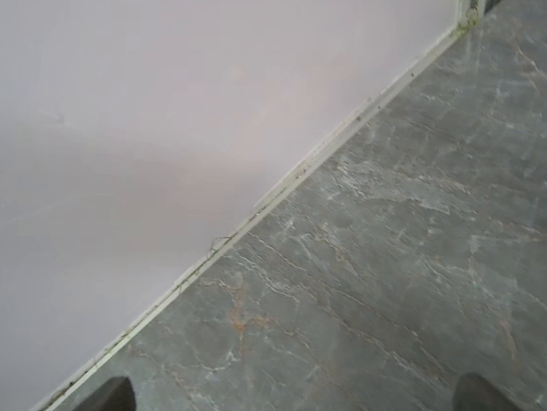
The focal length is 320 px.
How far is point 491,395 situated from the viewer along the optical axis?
0.08 metres

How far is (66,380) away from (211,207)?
184 millimetres

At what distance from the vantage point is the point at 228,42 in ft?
0.83

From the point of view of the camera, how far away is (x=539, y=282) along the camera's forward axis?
7.11 inches

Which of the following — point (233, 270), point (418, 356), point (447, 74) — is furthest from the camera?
point (447, 74)

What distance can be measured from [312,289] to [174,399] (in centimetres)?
11.4

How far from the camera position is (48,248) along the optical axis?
0.23 metres

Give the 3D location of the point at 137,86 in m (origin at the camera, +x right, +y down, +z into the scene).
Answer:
(-0.092, -0.075, 0.227)

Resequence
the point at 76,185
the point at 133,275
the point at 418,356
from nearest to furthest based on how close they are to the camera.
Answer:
the point at 418,356
the point at 76,185
the point at 133,275

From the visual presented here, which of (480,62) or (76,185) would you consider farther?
(480,62)

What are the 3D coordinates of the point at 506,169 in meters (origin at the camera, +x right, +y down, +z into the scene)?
(0.167, -0.024, 0.228)

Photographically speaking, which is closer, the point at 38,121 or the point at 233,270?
the point at 38,121

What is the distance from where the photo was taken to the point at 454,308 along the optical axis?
18.8cm

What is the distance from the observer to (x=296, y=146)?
336mm

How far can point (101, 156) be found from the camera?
231 millimetres

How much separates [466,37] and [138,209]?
0.35m

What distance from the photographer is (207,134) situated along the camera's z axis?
0.27 metres

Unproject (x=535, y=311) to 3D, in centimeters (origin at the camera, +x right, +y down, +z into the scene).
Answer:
(14.4, 5.4, 17.3)

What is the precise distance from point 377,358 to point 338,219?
0.325 feet

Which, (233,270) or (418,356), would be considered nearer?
(418,356)

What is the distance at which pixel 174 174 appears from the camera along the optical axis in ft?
0.89

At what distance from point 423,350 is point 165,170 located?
0.22 m

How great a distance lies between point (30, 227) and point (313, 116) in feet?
0.83
